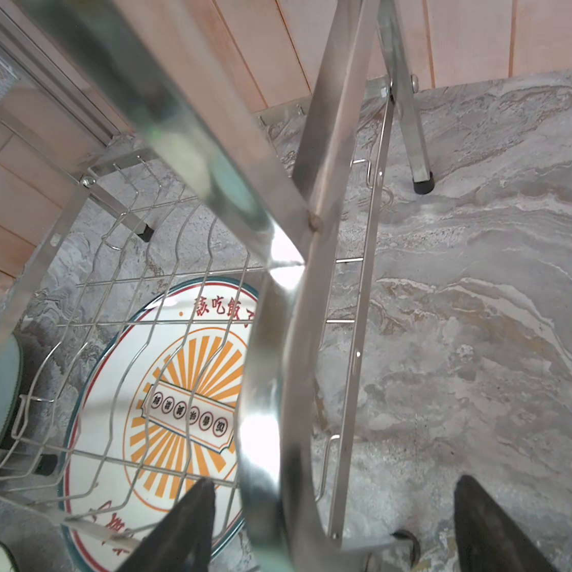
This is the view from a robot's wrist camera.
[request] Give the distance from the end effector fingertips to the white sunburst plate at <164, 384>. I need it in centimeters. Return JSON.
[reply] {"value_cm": 24}
